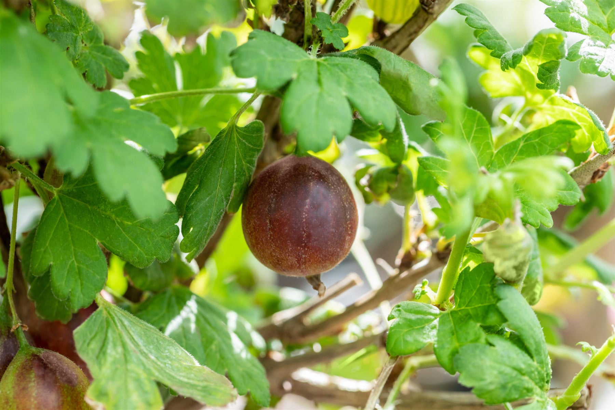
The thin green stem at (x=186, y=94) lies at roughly 14.6cm from the camera.
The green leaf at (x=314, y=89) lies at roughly 12.1cm from the camera.
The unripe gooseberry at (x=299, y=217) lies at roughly 14.1cm from the camera.
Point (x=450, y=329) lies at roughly 12.7cm from the camera.
